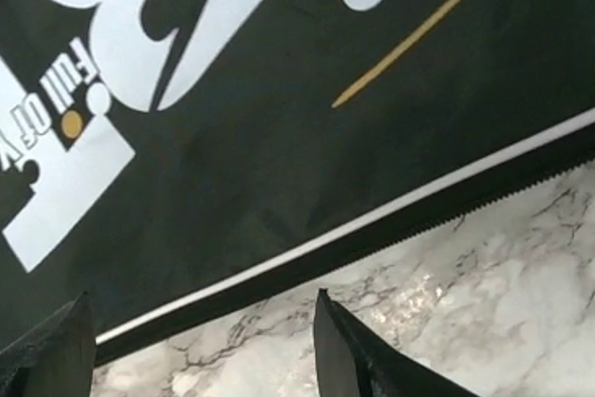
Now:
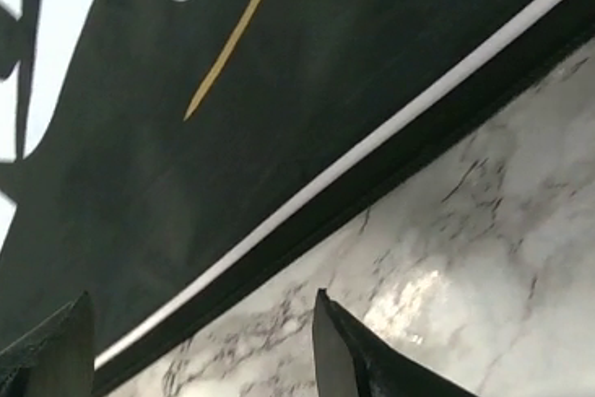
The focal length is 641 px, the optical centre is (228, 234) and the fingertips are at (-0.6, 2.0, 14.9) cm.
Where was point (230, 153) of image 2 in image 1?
[367, 143]
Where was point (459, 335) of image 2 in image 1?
[518, 329]
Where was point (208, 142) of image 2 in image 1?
[350, 130]
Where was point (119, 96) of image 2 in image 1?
[270, 77]
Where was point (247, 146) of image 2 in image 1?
[385, 141]
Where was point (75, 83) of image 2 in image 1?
[228, 59]
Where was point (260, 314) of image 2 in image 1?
[342, 286]
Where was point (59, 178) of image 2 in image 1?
[187, 137]
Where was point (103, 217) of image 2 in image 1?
[224, 178]
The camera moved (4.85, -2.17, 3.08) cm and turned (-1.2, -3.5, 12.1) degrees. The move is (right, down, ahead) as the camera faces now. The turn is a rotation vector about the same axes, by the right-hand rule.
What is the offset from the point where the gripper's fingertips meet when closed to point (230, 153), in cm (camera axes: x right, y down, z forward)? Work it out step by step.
Match in image 1: (367, 143)
Lens distortion: small
Without the rotation = (367, 143) rotated by (1.2, 3.5, -12.1) degrees = (385, 96)
Shift in x = 385 - 230 = 155 px
Pixels from centre = 385 - 228 = 157 px
Depth = (focal length * move right - pixels from centre * move ahead) / shift = (641 * 4.85 - 157 * 3.08) / 155 = (3108.85 - 483.56) / 155 = 2625.29 / 155 = 16.9 cm
Right of the camera = (x - centre x) * depth / focal length = (230 - 228) * 16.9 / 641 = 0.1 cm
Down from the camera = (y - centre y) * depth / focal length = (153 - 234) * 16.9 / 641 = -2.1 cm
From the fingertips = (right, down, depth) - fingertips = (0.1, -2.1, 16.9) - (-0.6, 2.0, 14.9) = (0.7, -4.1, 2.0) cm
Between the fingers? no
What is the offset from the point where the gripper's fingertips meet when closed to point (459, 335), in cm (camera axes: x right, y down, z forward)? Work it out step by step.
Match in image 1: (518, 329)
Lens distortion: small
Without the rotation = (518, 329) rotated by (1.2, 3.5, -12.1) degrees = (578, 249)
Shift in x = 578 - 459 = 119 px
Pixels from centre = 578 - 228 = 350 px
Depth = (focal length * move right - pixels from centre * move ahead) / shift = (641 * 4.85 - 350 * 3.08) / 119 = (3108.85 - 1078) / 119 = 2030.85 / 119 = 17.1 cm
Right of the camera = (x - centre x) * depth / focal length = (459 - 228) * 17.1 / 641 = 6.2 cm
Down from the camera = (y - centre y) * depth / focal length = (335 - 234) * 17.1 / 641 = 2.7 cm
From the fingertips = (right, down, depth) - fingertips = (6.2, 2.7, 17.1) - (-0.6, 2.0, 14.9) = (6.8, 0.7, 2.2) cm
Between the fingers? no
